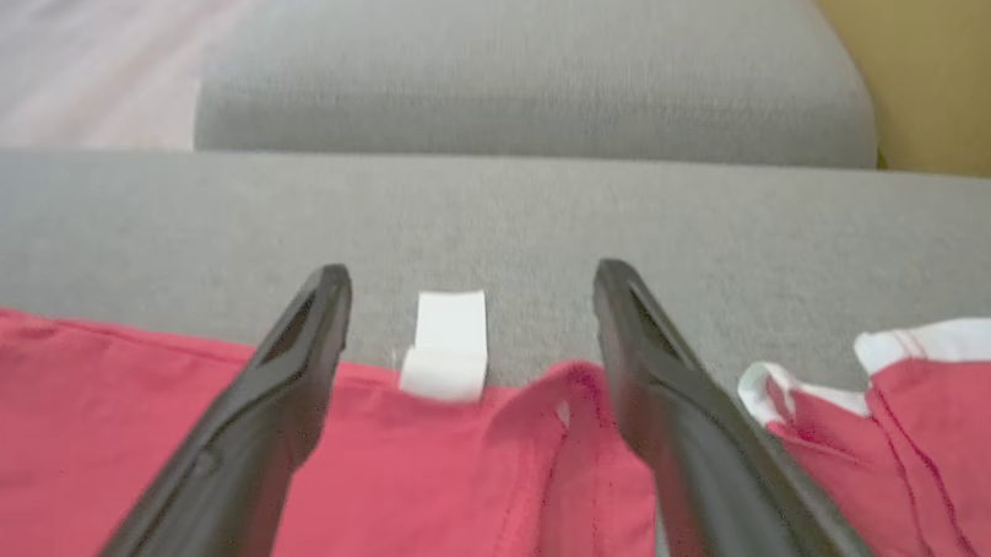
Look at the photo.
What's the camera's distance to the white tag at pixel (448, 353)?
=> About 0.21 m.
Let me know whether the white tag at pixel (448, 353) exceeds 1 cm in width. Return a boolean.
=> true
